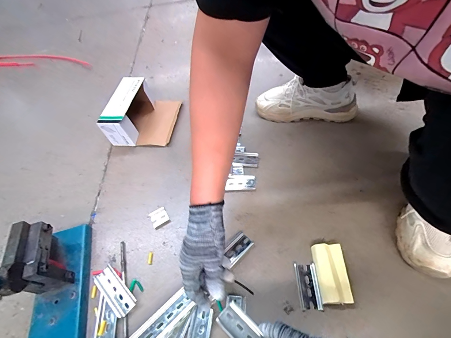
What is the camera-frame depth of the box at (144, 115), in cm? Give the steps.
Opposite edges: (101, 113), (178, 112)
Physical size across the view ≈ 21.1 cm
Size in the image = √((178 - 101)² + (113 - 112)²) = 77 px
Focal length ≈ 240 px
Distance = focal length · physical size / size in the image = 240 · 21.1 / 77 = 65.8 cm
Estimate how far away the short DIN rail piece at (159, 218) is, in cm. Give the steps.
Opposite edges: (151, 222), (167, 213)
Physical size across the view ≈ 3.9 cm
Size in the image = √((167 - 151)² + (222 - 213)²) = 18 px
Distance = focal length · physical size / size in the image = 240 · 3.9 / 18 = 52.0 cm
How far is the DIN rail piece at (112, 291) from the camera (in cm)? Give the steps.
Opposite edges: (100, 273), (129, 312)
Physical size across the view ≈ 8.8 cm
Size in the image = √((129 - 100)² + (312 - 273)²) = 49 px
Distance = focal length · physical size / size in the image = 240 · 8.8 / 49 = 43.1 cm
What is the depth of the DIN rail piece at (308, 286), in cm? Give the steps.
Opposite edges: (304, 264), (312, 309)
Physical size across the view ≈ 7.8 cm
Size in the image = √((312 - 304)² + (309 - 264)²) = 46 px
Distance = focal length · physical size / size in the image = 240 · 7.8 / 46 = 40.7 cm
